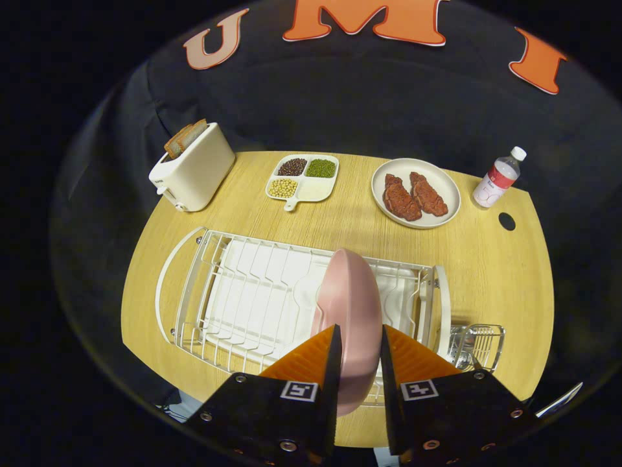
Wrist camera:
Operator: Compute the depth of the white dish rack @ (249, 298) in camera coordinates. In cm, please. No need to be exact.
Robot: Estimated at 34 centimeters.
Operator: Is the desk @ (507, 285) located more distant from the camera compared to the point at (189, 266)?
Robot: no
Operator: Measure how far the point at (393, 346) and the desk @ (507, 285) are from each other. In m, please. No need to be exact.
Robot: Around 0.37 meters.
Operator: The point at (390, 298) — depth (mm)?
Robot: Approximately 304 millimeters.
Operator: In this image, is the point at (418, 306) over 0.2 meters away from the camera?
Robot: yes
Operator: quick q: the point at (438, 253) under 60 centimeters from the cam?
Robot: yes
